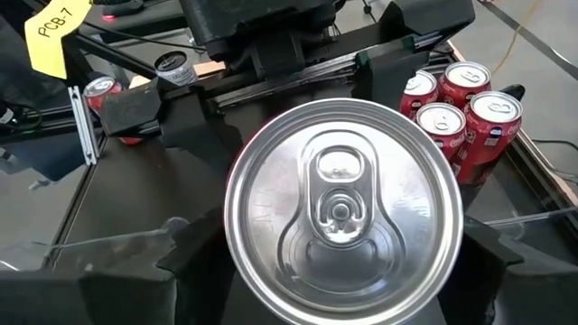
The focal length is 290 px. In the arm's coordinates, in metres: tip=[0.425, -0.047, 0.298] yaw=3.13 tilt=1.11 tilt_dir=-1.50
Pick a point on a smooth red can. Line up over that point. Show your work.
Smooth red can: at (492, 111)
Spot straight below the gripper: (322, 214)
Error right in the image: about 0.206 m
Error up in the image: about 0.223 m
Image right, in the arm's axes = (cos(yaw), sin(yaw)) = (cos(3.13), sin(3.13)) = (-1.000, 0.012)
Image up, in the arm's axes = (-sin(yaw), cos(yaw)) = (-0.012, -1.000)
Move = error right * image right + error up * image up = 0.206 * (-1.000, 0.012) + 0.223 * (-0.012, -1.000) = (-0.209, -0.221) m
New position = tip + move = (0.425, -0.047) + (-0.209, -0.221) = (0.216, -0.268) m
Length of the move = sqrt((-0.209)^2 + (-0.221)^2) = 0.304 m
Lined up before the move (within 0.02 m)? 0.304 >= 0.02, so no
